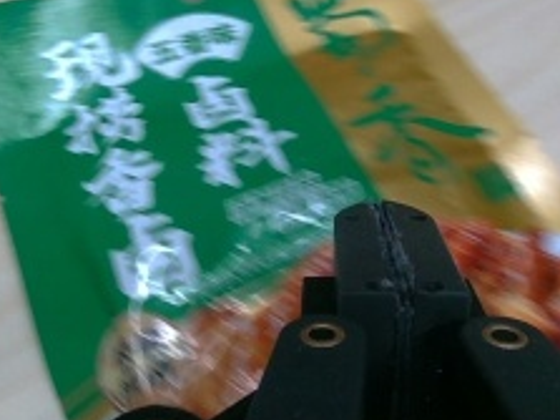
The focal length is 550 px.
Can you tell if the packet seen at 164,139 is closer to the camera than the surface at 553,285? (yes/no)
no
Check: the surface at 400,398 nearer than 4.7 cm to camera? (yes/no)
no
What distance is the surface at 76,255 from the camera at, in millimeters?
about 159 mm
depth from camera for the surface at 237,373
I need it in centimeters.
about 13.8 cm
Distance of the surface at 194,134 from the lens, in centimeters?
about 17.6 cm
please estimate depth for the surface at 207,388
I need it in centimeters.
about 13.7 cm
